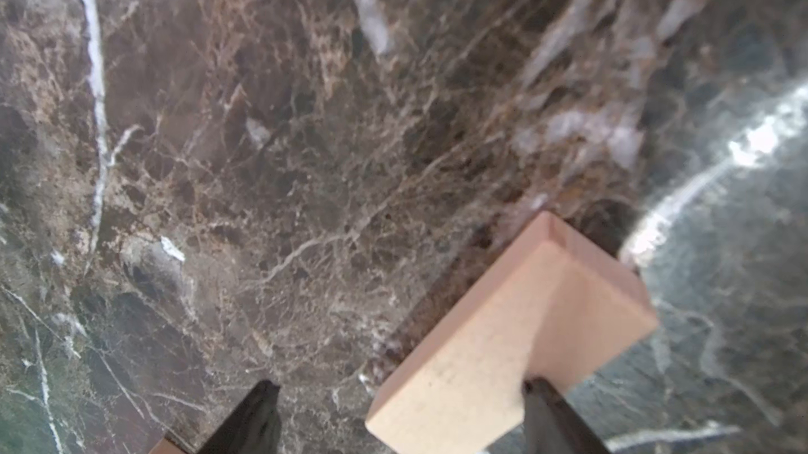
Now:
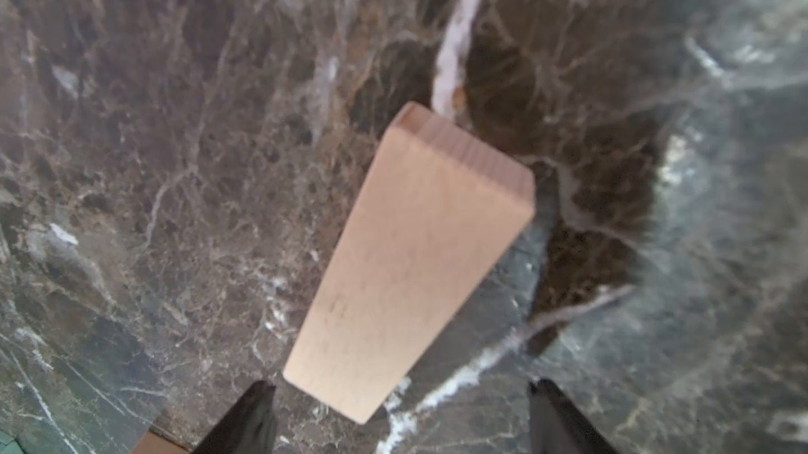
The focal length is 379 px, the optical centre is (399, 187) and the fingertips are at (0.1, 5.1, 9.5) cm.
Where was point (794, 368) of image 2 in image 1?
out of view
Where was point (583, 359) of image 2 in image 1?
out of view
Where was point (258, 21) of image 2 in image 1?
[485, 148]
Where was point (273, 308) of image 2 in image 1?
[376, 364]
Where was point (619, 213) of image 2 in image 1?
[751, 372]
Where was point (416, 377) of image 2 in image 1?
[497, 453]
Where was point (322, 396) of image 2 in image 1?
[401, 448]
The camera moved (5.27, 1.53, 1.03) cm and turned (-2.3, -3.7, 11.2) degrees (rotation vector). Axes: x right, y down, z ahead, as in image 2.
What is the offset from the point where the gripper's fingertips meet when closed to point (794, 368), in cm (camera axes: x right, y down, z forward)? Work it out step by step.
Match in image 1: out of view, so can't triangulate
Depth by eye ≈ 8.2 cm
Right of the camera ≈ 8.6 cm
Down from the camera ≈ 3.7 cm
Offset = (right, down, depth) - fingertips = (8.6, 3.7, 8.2) - (0.1, 5.1, 9.5) = (8.5, -1.4, -1.3) cm
Would closing now pinch that exact spot? no
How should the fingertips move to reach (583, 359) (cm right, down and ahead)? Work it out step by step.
Match in image 1: out of view, so can't triangulate
Depth by eye ≈ 9.7 cm
Right of the camera ≈ 4.7 cm
Down from the camera ≈ 4.1 cm
Offset = (right, down, depth) - fingertips = (4.7, 4.1, 9.7) - (0.1, 5.1, 9.5) = (4.6, -1.0, 0.2) cm
Would closing now pinch that exact spot? maybe
